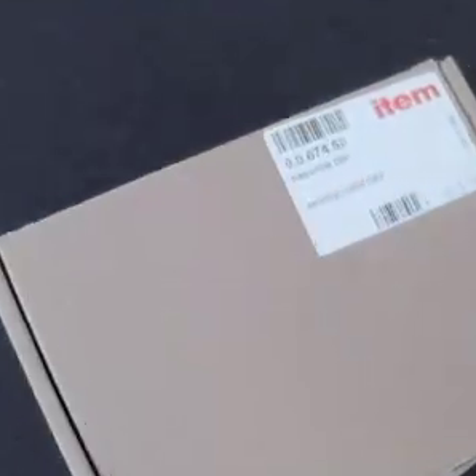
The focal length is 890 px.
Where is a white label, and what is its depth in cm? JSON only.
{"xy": [377, 154], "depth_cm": 28.1}
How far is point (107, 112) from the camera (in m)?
0.381
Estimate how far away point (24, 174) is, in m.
0.370
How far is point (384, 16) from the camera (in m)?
0.410
